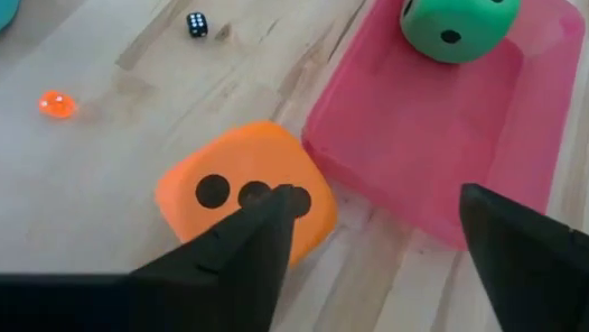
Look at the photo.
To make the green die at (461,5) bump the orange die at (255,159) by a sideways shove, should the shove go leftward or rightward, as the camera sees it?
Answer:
leftward
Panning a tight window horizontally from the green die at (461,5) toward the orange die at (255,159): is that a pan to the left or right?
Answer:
left
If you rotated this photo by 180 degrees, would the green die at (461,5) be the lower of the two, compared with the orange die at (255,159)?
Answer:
yes
